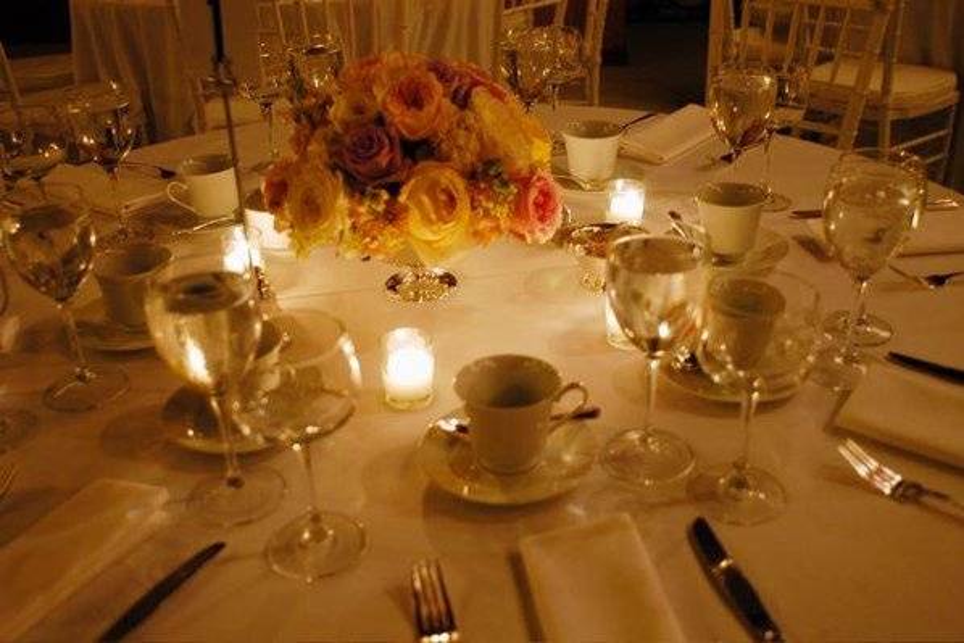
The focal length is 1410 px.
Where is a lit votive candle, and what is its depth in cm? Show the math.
Location: (408, 368)
Endpoints: (405, 329), (410, 408)
Size in pixels = √((410 − 405)² + (408 − 329)²) = 79 px
Actual size ≈ 6.9 cm
Depth = focal length × actual size ÷ size in pixels = 1410 × 6.9 ÷ 79 = 123.2 cm
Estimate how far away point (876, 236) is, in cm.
126.2
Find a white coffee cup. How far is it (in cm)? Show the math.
Location: (513, 410)
Endpoints: (498, 472), (524, 355)
Size in pixels = √((524 − 498)² + (472 − 355)²) = 120 px
Actual size ≈ 9.5 cm
Depth = focal length × actual size ÷ size in pixels = 1410 × 9.5 ÷ 120 = 111.6 cm
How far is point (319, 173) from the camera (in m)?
1.301
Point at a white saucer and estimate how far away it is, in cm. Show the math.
Location: (508, 489)
Endpoints: (423, 469), (592, 463)
Size in pixels = √((592 − 423)² + (469 − 463)²) = 169 px
Actual size ≈ 13.6 cm
Depth = focal length × actual size ÷ size in pixels = 1410 × 13.6 ÷ 169 = 113.5 cm
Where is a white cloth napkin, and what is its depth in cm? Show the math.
Location: (103, 190)
Endpoints: (47, 174), (165, 195)
Size in pixels = √((165 − 47)² + (195 − 174)²) = 120 px
Actual size ≈ 14.4 cm
Depth = focal length × actual size ÷ size in pixels = 1410 × 14.4 ÷ 120 = 169.2 cm
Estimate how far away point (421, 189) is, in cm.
129.4
